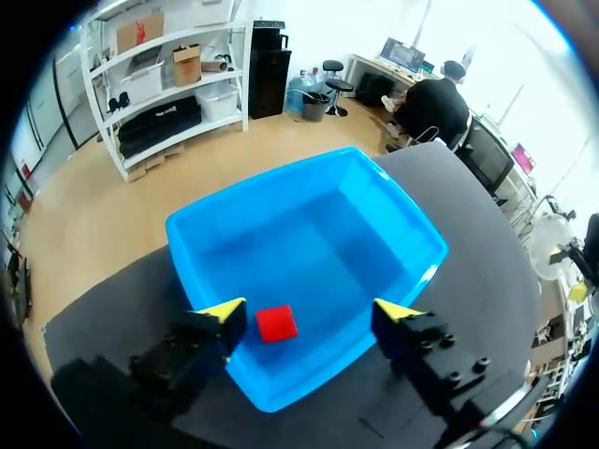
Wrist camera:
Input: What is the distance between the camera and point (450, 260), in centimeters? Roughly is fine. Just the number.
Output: 25
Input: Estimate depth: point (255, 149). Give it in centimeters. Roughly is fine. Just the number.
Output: 138
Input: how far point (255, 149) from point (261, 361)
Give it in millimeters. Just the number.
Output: 1471
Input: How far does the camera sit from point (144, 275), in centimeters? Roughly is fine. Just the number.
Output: 17
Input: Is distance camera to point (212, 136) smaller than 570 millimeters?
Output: No
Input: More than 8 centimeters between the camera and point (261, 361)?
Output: Yes
